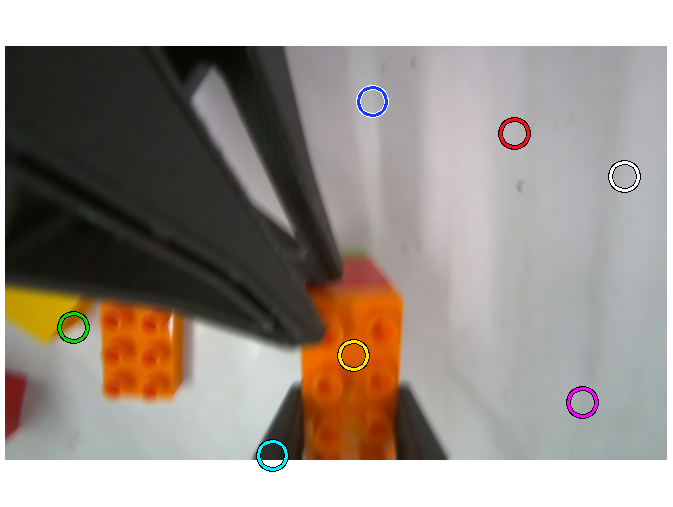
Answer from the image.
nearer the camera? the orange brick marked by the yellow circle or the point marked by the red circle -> The orange brick marked by the yellow circle.
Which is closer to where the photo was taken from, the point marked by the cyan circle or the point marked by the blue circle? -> The point marked by the cyan circle.
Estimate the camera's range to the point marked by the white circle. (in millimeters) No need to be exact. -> 137 millimetres.
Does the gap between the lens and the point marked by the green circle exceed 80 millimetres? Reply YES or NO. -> YES.
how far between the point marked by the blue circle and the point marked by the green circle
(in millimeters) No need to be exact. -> 174 millimetres.
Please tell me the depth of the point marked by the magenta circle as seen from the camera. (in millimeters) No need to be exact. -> 166 millimetres.
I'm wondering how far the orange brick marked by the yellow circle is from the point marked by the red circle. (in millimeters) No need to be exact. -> 127 millimetres.
